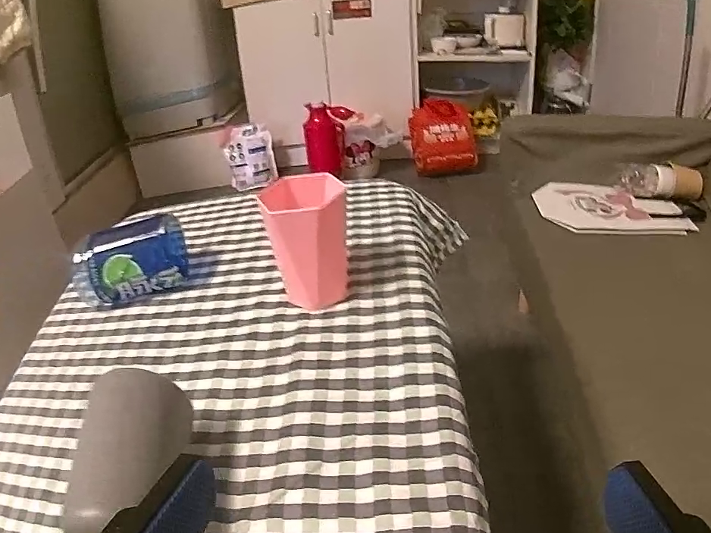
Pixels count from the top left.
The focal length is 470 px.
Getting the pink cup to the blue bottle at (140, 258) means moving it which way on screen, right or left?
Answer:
left
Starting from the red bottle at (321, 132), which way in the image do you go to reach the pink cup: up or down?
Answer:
down
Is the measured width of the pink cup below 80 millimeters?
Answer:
yes
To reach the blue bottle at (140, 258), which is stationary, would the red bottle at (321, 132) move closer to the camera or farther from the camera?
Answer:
closer
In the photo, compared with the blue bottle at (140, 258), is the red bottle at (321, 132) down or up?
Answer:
up
